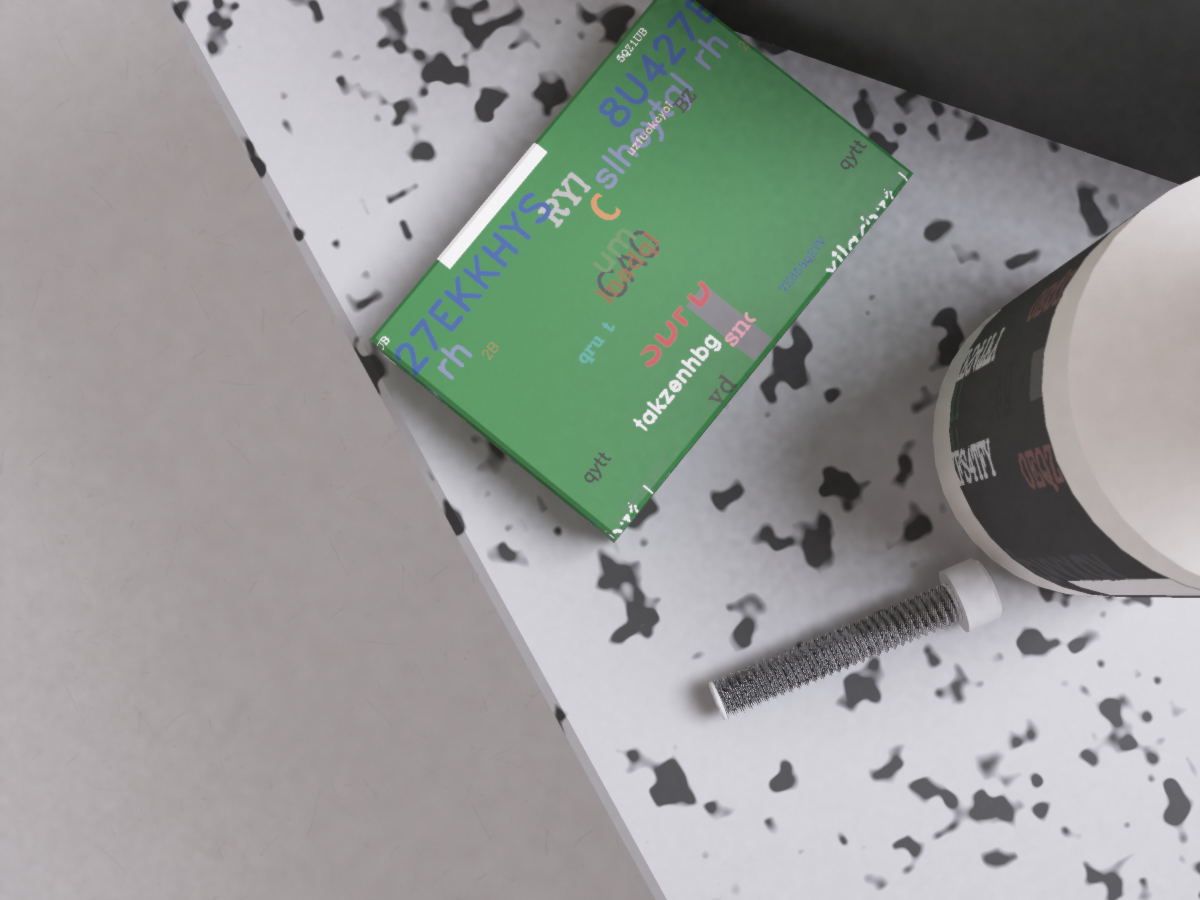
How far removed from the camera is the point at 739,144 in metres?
0.295

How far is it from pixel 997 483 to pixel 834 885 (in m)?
0.086

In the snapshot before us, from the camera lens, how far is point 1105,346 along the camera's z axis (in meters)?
0.218

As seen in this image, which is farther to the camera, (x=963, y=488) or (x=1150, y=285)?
(x=963, y=488)

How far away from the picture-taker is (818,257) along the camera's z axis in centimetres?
29.3

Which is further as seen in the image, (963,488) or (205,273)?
(205,273)

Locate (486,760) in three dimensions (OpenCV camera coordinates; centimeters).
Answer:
(-7.3, 19.9, 104.1)

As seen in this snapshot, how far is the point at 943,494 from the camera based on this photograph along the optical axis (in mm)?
311

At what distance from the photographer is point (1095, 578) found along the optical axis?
0.266 metres

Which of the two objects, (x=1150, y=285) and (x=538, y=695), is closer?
(x=1150, y=285)

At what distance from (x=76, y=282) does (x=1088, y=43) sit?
0.906m

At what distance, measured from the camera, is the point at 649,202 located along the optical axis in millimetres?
294

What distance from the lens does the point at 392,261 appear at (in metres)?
0.315

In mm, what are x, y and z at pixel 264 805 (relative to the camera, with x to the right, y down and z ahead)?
(-214, 227, 1039)

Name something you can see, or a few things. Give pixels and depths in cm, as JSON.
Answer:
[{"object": "box", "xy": [641, 261], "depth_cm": 29.3}]

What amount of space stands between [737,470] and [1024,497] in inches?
2.64

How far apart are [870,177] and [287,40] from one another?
11.7 centimetres

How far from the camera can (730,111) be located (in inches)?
11.62
